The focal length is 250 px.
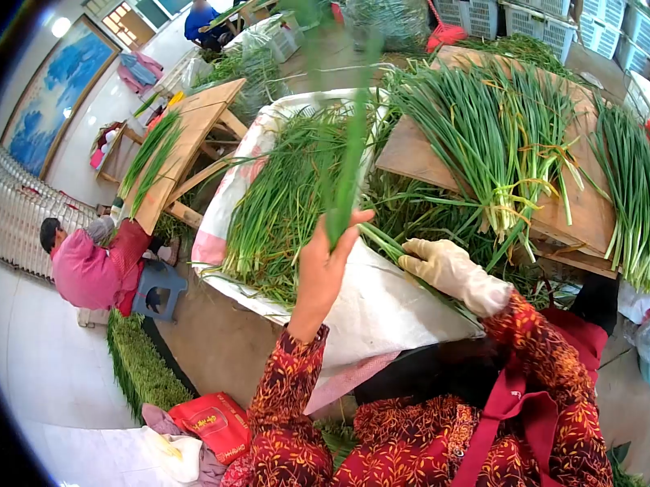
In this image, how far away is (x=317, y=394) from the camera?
39.1cm

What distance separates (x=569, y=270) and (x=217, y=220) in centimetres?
114.7

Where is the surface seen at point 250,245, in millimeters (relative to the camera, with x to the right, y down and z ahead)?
(-223, 5, 724)

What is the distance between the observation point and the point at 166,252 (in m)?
1.275

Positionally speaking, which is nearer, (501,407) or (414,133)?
(501,407)

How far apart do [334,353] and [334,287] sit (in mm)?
159

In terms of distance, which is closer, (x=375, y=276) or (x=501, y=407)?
(x=501, y=407)

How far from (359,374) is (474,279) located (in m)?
0.234

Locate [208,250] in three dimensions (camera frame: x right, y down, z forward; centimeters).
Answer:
(-36.2, 2.3, 71.7)

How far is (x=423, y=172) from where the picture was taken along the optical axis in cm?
38.3

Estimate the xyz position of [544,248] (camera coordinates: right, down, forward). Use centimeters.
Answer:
(39.1, 0.9, 32.0)

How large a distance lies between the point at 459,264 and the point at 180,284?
1.382 m

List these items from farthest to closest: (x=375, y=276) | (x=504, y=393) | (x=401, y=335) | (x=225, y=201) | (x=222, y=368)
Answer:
(x=222, y=368) > (x=225, y=201) > (x=375, y=276) > (x=401, y=335) > (x=504, y=393)

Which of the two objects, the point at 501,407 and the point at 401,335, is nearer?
the point at 501,407

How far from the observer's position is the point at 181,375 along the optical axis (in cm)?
113.9

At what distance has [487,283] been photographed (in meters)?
0.246

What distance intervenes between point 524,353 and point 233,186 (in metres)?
0.840

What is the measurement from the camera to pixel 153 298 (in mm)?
1364

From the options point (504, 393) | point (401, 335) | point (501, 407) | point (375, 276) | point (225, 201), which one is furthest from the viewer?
point (225, 201)

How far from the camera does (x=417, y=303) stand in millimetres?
367

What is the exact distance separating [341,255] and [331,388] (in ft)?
0.828

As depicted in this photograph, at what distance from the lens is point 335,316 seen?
1.235 ft

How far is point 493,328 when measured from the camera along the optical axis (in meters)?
0.237
